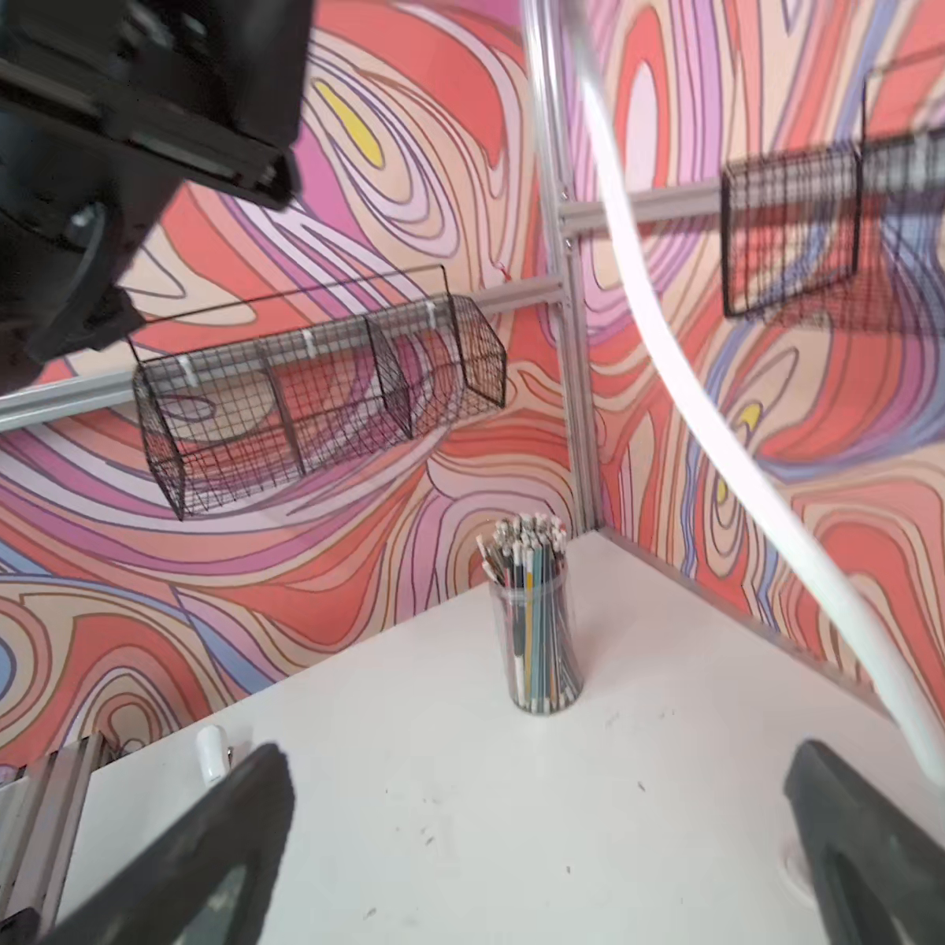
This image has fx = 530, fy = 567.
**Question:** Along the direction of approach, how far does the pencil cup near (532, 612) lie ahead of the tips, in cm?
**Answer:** 34 centimeters

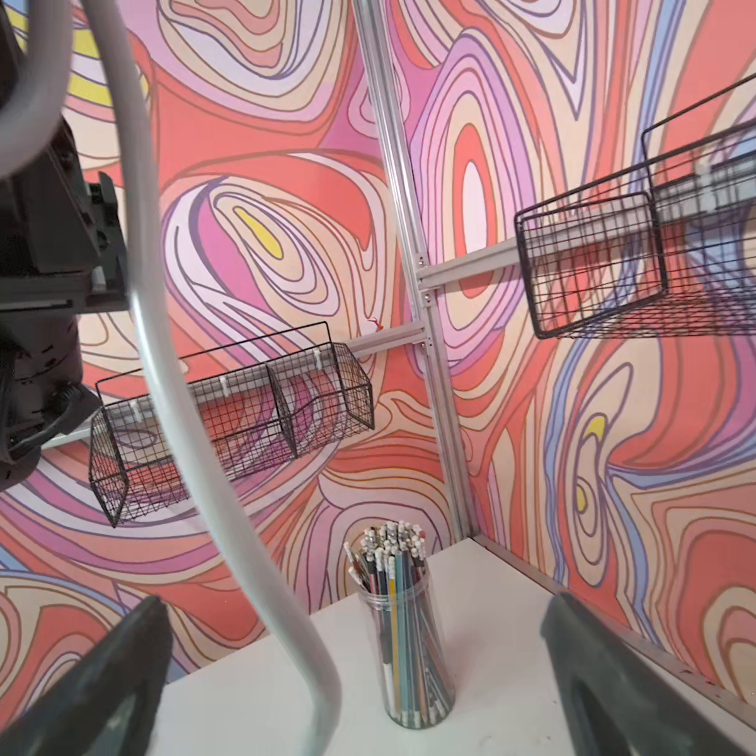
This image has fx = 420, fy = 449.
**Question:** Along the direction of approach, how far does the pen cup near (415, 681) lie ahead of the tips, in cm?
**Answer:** 21 centimeters

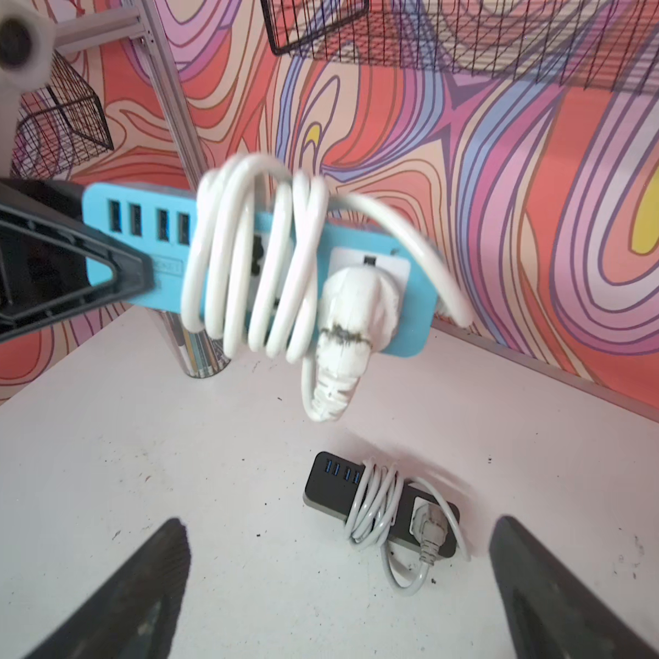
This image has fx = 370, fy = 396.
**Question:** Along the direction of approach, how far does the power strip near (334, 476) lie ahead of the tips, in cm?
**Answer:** 22 centimeters

